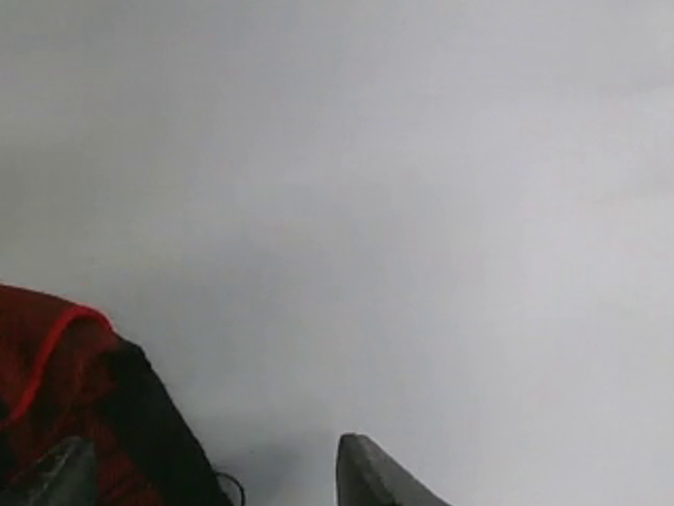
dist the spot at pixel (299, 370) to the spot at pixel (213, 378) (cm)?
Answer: 1.7
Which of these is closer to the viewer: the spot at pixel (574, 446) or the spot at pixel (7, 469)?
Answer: spot at pixel (7, 469)
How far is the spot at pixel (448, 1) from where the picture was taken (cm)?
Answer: 15.0
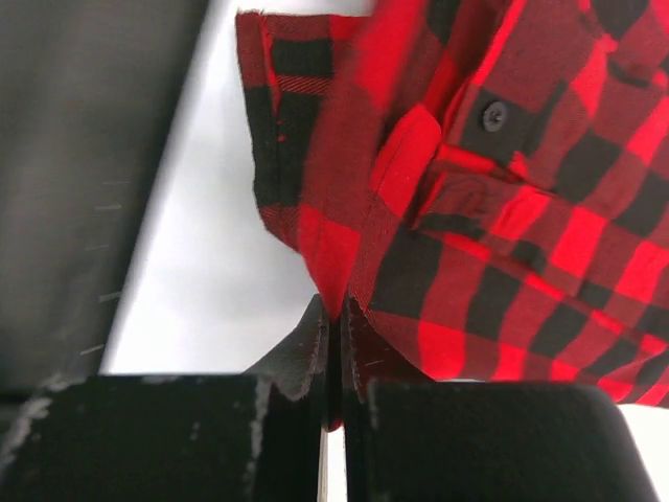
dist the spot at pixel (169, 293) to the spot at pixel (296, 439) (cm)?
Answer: 14.0
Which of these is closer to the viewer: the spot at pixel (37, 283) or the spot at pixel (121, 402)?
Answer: spot at pixel (121, 402)
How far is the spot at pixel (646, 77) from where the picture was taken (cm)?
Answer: 22.5
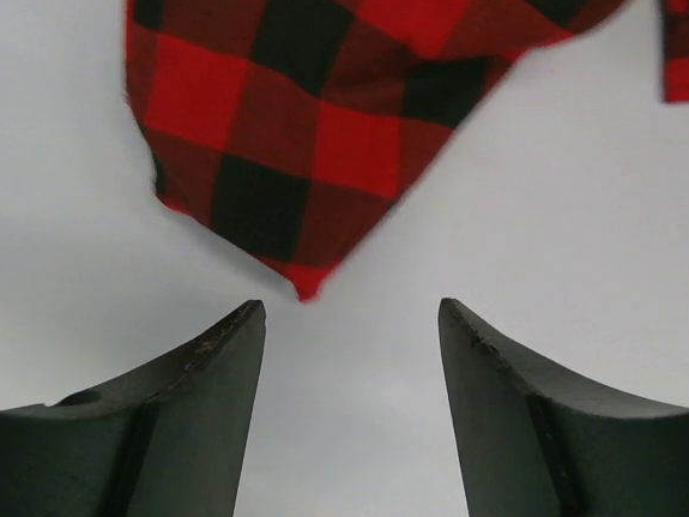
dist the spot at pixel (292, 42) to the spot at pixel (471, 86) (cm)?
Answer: 8.7
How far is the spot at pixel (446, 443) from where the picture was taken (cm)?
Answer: 24.7
